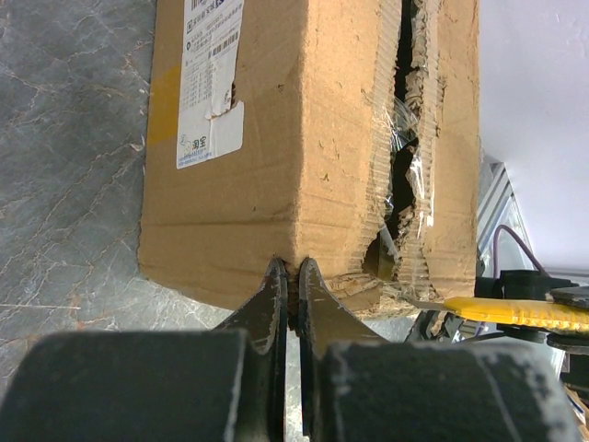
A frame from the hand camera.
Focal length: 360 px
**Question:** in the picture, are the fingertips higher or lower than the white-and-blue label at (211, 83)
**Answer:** Lower.

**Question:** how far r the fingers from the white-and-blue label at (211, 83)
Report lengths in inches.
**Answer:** 4 inches.

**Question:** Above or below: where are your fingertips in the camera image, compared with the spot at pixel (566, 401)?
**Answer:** Above.

